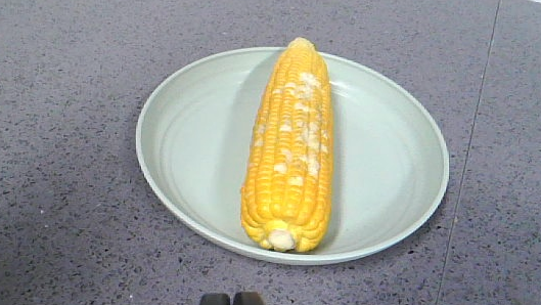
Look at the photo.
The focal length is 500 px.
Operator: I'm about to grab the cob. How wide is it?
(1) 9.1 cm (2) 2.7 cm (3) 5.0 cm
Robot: 3
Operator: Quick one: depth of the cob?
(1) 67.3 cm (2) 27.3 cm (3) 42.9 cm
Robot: 2
